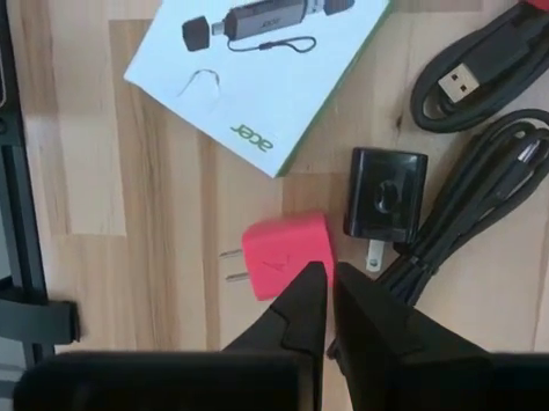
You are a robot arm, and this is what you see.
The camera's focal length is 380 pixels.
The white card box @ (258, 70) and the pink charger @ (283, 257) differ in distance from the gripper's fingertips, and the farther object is the white card box.
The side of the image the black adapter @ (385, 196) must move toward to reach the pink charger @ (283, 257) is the left.
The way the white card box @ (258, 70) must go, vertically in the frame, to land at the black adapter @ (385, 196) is down.
